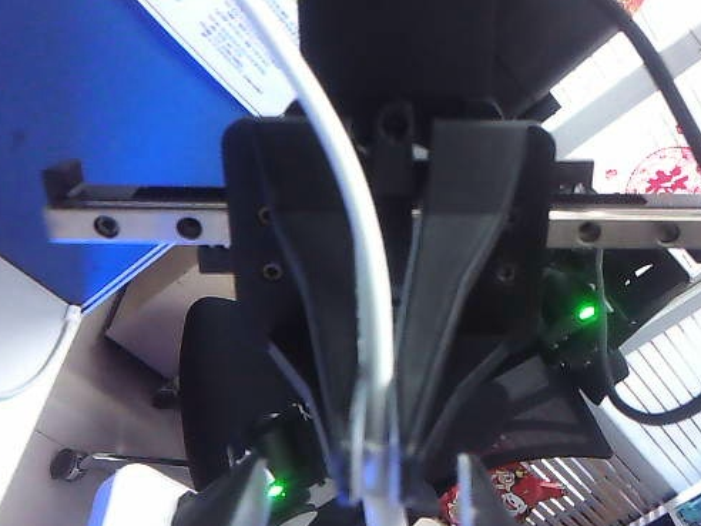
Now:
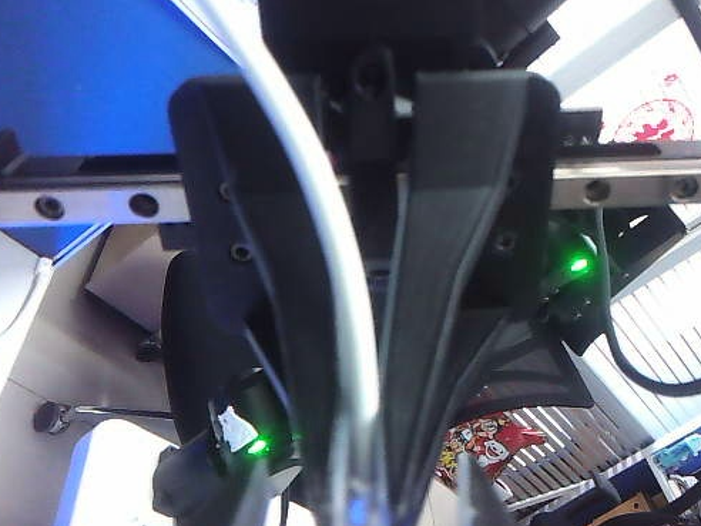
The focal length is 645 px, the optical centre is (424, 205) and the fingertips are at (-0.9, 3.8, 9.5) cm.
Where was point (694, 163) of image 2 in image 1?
[676, 212]
